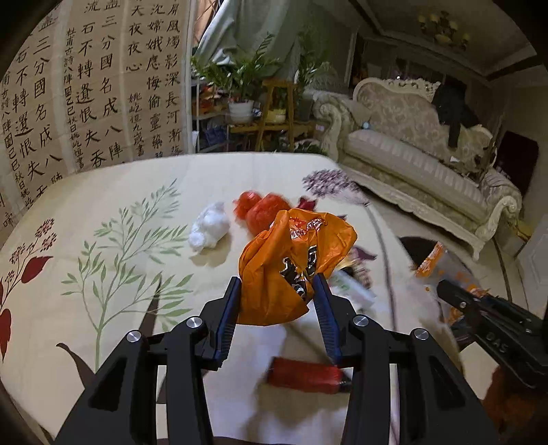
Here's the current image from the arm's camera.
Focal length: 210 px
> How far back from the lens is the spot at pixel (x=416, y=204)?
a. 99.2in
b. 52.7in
b.
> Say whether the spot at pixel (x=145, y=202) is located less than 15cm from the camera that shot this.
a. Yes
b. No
b.
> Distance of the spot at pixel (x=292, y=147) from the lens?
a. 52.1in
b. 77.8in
a.
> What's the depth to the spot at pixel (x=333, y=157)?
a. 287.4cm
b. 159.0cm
b.
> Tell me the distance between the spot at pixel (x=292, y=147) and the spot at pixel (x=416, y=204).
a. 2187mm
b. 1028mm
b.
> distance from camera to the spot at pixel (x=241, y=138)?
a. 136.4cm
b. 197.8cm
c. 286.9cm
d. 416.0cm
a.
